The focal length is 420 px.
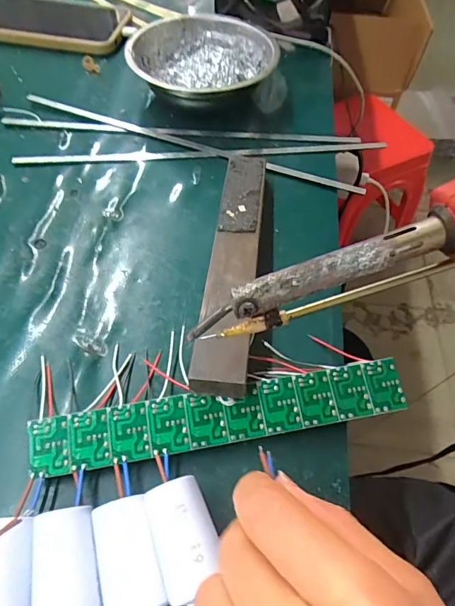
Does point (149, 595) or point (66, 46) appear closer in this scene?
point (149, 595)

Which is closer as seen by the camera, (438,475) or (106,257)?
(106,257)

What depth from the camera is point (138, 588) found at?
16.4cm

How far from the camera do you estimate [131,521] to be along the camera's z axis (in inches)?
6.92

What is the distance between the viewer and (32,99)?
1.244 ft

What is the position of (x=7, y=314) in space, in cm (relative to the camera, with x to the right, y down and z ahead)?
(-13.5, 0.7, 25.7)

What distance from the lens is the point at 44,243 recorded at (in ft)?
0.946

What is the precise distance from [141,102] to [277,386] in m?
0.307

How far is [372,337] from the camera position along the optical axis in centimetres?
111.7

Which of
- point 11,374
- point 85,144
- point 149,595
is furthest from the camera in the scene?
point 85,144

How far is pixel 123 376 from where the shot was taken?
0.788 ft

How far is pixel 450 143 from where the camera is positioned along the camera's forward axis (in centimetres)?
139.4

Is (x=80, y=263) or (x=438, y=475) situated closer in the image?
(x=80, y=263)

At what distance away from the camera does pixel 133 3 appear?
20.19 inches

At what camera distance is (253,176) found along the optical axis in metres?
0.297

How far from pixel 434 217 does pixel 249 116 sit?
28.1 cm

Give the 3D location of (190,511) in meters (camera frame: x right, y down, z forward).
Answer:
(-0.015, 0.085, 0.170)

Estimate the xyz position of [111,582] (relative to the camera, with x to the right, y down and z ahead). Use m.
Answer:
(-0.046, 0.112, 0.167)

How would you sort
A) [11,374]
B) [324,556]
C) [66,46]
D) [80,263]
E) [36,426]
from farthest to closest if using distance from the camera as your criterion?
[66,46], [80,263], [11,374], [36,426], [324,556]

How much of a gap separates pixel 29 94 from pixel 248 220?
0.263 m

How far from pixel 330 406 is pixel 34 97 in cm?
36.9

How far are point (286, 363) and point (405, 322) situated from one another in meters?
0.991

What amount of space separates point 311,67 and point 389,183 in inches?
23.02
